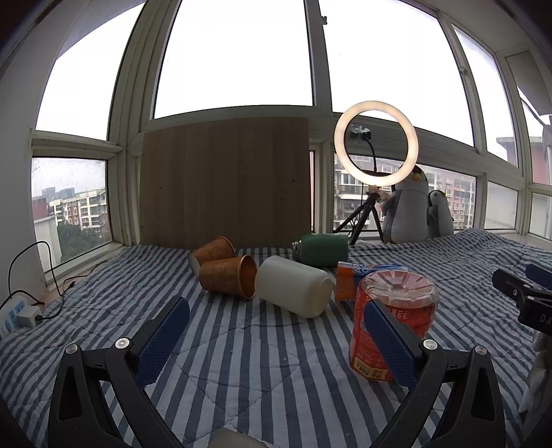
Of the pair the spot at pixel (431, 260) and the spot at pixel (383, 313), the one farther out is the spot at pixel (431, 260).
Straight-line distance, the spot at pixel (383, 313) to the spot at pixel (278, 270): two hundred nineteen millimetres.
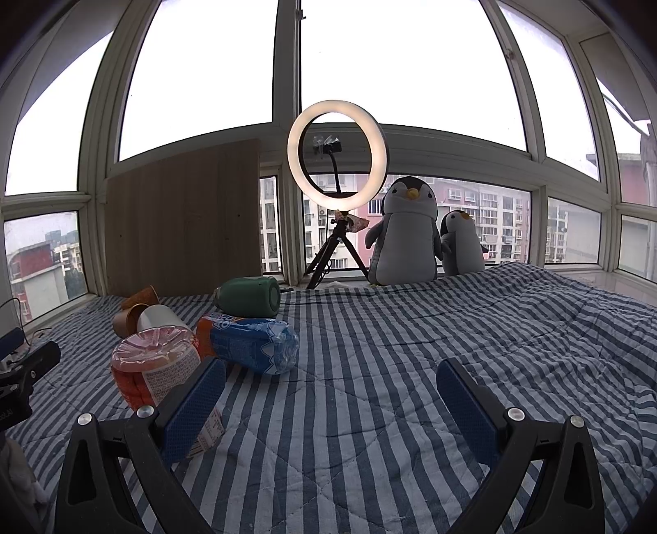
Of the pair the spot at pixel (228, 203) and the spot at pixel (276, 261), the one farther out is the spot at pixel (276, 261).
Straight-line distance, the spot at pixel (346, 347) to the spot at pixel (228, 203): four hundred sixty-two millimetres.
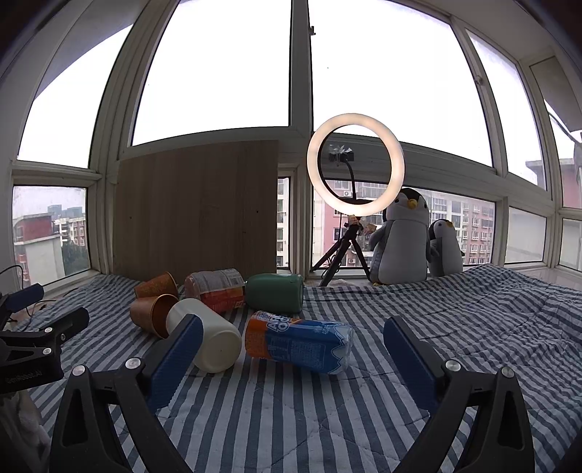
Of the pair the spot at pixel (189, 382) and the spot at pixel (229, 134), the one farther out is the spot at pixel (229, 134).
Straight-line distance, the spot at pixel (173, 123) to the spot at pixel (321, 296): seven hundred twenty-six millimetres.
